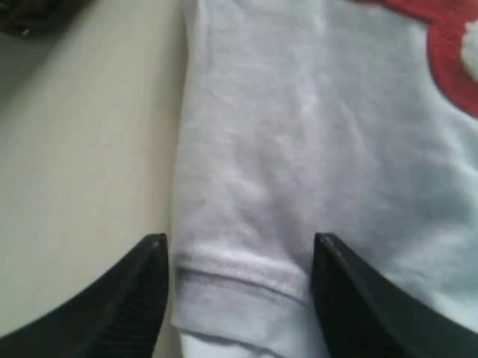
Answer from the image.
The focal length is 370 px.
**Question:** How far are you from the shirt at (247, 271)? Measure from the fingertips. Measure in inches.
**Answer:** 0.2 inches.

